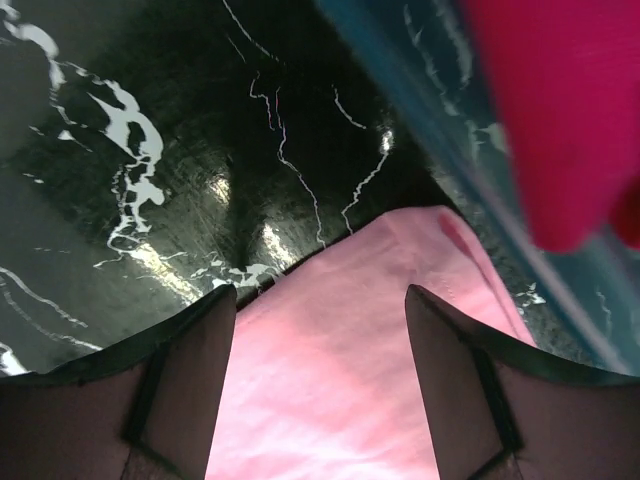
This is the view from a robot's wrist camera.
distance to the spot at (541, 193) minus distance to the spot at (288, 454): -9 centimetres
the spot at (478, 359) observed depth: 8 centimetres
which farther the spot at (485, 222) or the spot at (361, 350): the spot at (361, 350)
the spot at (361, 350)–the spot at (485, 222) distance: 8 centimetres
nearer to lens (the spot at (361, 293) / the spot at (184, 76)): the spot at (184, 76)
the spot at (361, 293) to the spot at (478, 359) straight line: 8 centimetres
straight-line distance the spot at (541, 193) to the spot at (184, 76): 13 centimetres
